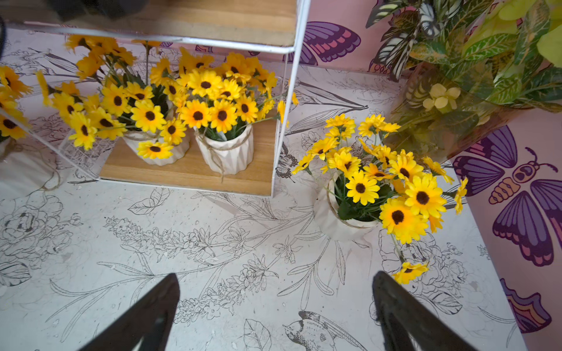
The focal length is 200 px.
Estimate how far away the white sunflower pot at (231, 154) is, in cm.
31.8
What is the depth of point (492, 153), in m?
0.38
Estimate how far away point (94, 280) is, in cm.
27.0
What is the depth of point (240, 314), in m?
0.27
